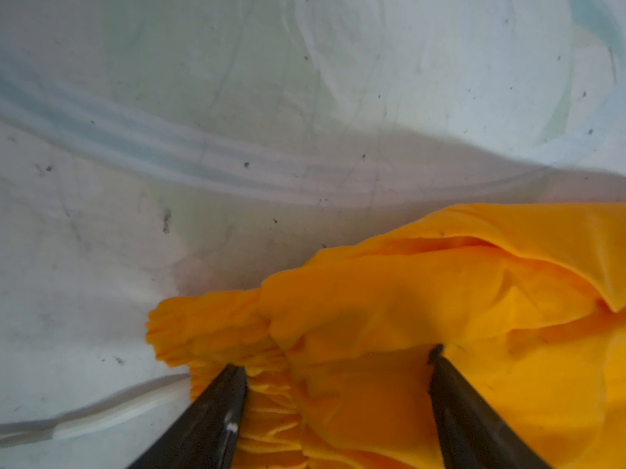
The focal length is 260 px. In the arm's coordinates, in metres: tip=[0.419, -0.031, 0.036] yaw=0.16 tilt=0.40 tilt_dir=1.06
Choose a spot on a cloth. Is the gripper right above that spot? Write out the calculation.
Cloth: pixel (593, 313)
Spot straight below the gripper: (322, 336)
Offset right in the image ≈ 0.110 m
Offset up in the image ≈ 0.014 m
Image right, in the arm's axes = (cos(yaw), sin(yaw)) = (cos(0.16), sin(0.16)) = (0.987, 0.159)
Image up, in the arm's axes = (-sin(yaw), cos(yaw)) = (-0.159, 0.987)
Move = offset right · image right + offset up · image up = 0.110 · (0.987, 0.159) + 0.014 · (-0.159, 0.987) = (0.106, 0.031) m
New position = tip + move = (0.419, -0.031) + (0.106, 0.031) = (0.525, 0.000) m
Distance to move = √(0.106² + 0.031²) = 0.110 m
Lined up (within 0.02 m)? 0.110 ≥ 0.02, so no
